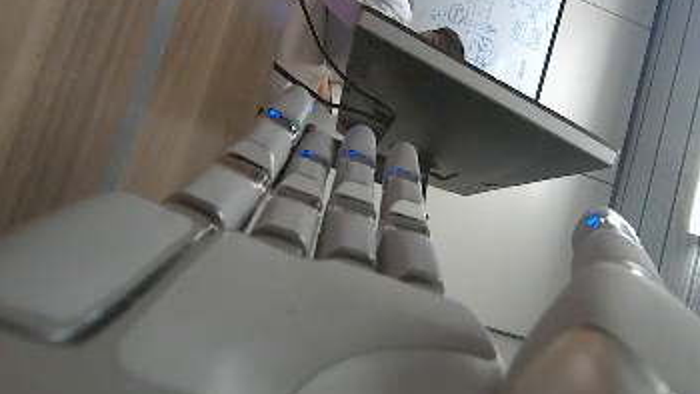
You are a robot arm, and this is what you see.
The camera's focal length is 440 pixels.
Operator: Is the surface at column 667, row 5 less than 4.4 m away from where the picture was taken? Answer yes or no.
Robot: Yes.
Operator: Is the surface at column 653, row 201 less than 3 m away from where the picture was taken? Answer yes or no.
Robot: Yes.
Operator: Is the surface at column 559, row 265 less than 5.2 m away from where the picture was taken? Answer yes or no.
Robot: Yes.
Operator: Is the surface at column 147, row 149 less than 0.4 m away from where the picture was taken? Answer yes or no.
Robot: Yes.
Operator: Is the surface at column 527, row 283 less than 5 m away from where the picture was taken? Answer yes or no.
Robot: Yes.
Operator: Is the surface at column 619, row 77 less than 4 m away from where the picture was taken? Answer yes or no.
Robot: Yes.
